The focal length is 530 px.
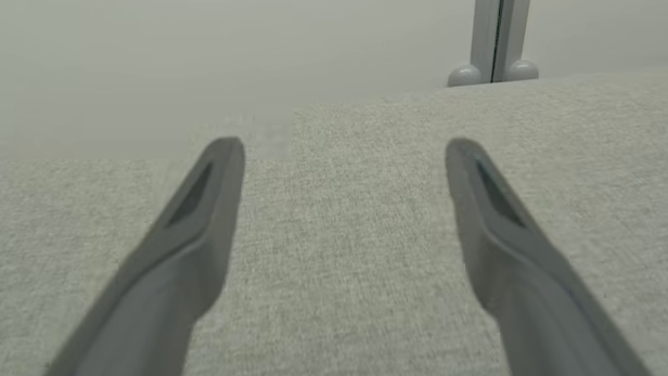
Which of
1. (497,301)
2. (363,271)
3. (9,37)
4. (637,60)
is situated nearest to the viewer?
(497,301)

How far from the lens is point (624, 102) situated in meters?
0.28

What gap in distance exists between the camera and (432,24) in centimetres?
58.4

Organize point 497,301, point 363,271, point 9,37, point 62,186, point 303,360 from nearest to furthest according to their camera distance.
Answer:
point 497,301 < point 303,360 < point 363,271 < point 62,186 < point 9,37

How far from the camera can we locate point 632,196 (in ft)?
0.68

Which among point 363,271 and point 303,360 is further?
point 363,271

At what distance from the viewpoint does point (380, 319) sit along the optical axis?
0.17 m

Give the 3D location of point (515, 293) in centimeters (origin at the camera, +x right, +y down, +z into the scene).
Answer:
(2.5, 1.4, 7.4)

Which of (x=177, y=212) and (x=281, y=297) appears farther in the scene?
(x=281, y=297)

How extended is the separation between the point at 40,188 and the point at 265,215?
0.11 metres

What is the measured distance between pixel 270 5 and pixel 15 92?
0.964 ft

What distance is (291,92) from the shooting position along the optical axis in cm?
61.5

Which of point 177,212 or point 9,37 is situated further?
point 9,37

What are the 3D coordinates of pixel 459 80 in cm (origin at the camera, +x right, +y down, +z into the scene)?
(15.0, -12.8, 62.4)

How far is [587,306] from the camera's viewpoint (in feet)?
0.23

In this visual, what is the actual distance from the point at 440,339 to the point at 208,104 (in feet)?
1.64

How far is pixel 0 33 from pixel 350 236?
519 mm

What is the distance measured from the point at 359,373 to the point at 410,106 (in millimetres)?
171

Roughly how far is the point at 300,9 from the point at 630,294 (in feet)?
1.54

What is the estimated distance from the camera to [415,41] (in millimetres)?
595

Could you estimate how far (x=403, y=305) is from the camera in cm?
17.4

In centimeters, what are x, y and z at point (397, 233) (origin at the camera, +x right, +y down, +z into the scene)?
(2.3, 1.7, 20.1)

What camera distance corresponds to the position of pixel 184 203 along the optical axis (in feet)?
0.29
